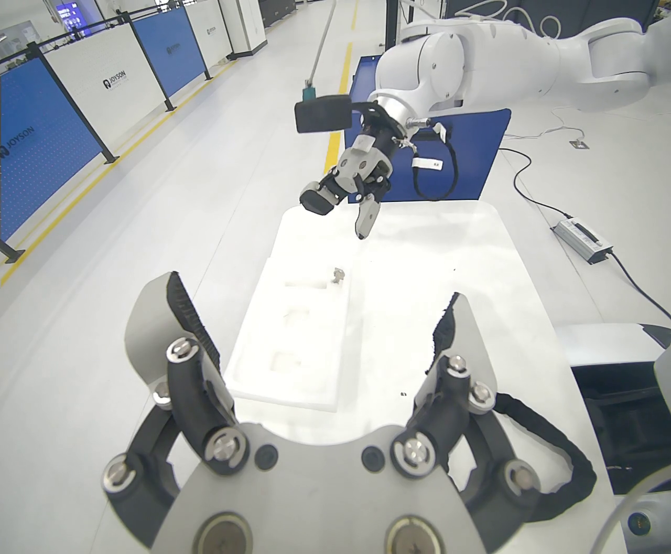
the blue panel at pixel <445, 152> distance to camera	65 centimeters
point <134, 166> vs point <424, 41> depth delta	226 centimeters
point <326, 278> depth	54 centimeters
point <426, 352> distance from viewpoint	45 centimeters
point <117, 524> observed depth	79 centimeters
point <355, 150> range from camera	33 centimeters
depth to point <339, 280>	53 centimeters
